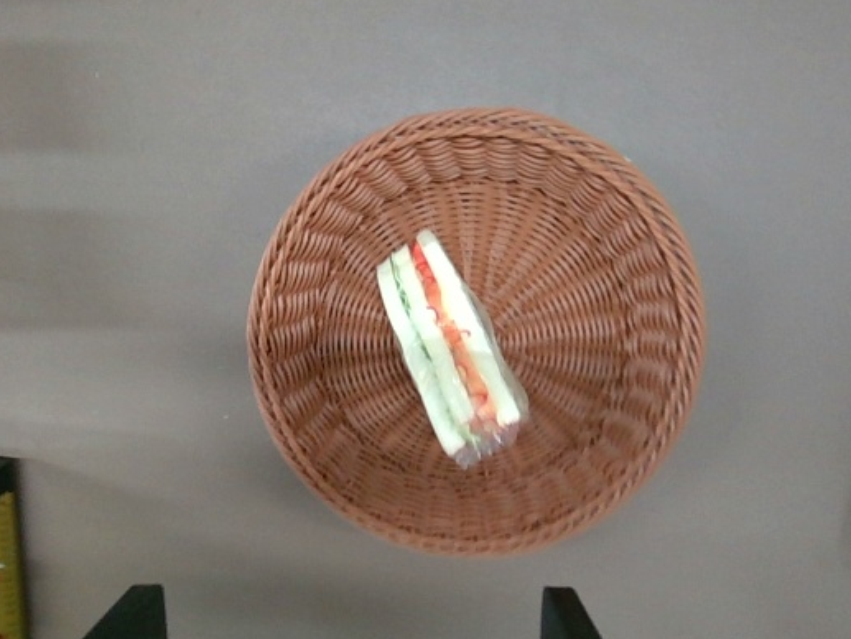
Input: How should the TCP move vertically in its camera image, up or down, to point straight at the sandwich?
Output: Nudge it up.
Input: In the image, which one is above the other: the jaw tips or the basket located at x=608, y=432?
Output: In the image, the basket located at x=608, y=432 is above the jaw tips.
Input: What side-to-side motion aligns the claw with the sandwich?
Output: Roughly 3.6 cm right.
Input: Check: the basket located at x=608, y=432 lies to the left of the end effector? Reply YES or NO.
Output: NO
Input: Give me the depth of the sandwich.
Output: Depth: 36.9 cm.
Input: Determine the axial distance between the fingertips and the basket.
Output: About 28.6 cm along the axis.
